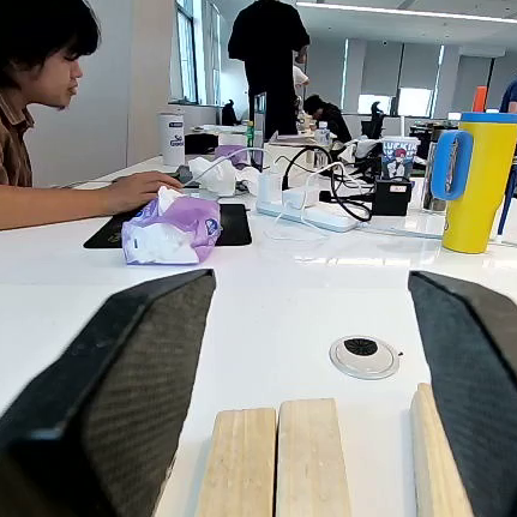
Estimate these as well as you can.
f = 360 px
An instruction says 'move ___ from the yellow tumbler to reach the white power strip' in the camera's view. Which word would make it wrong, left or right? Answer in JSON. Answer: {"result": "right"}
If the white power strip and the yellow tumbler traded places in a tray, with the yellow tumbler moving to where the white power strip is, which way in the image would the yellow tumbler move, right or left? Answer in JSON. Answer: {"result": "left"}
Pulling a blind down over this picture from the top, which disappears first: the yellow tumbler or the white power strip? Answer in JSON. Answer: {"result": "the yellow tumbler"}
